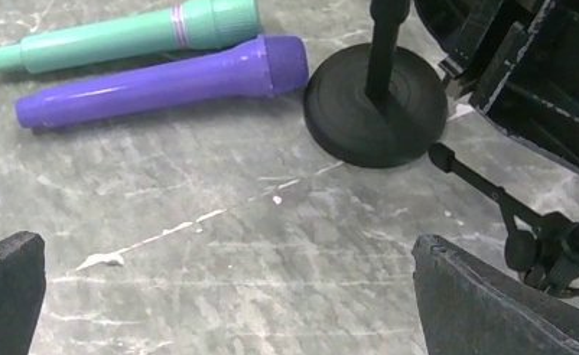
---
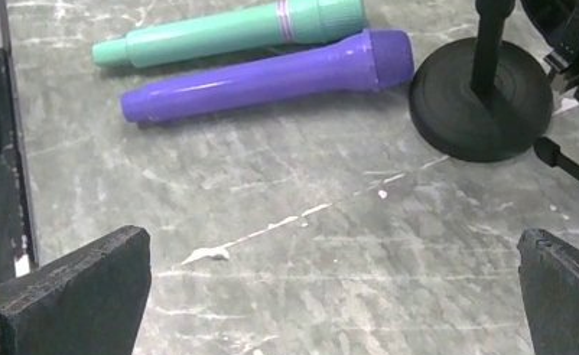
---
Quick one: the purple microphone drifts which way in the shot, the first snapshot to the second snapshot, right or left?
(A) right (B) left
A
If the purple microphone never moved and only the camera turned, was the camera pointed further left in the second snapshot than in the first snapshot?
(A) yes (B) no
A
